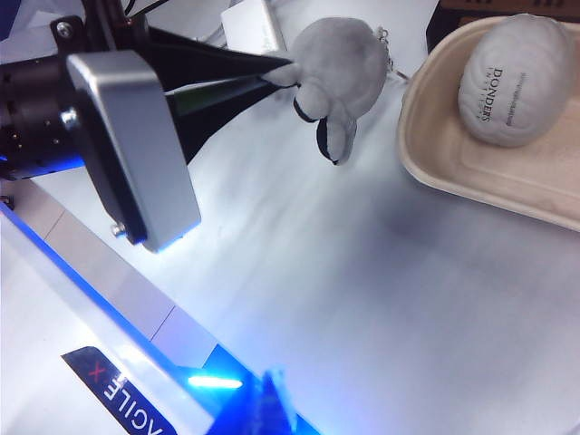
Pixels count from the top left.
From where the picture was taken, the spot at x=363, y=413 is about 26.3cm away.
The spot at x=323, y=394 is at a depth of 27.5cm.
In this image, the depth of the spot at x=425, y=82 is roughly 26.4cm.
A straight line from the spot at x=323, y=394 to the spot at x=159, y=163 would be 20.0cm long.
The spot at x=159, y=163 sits 14.5cm from the camera.
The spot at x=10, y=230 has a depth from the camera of 42.3cm.
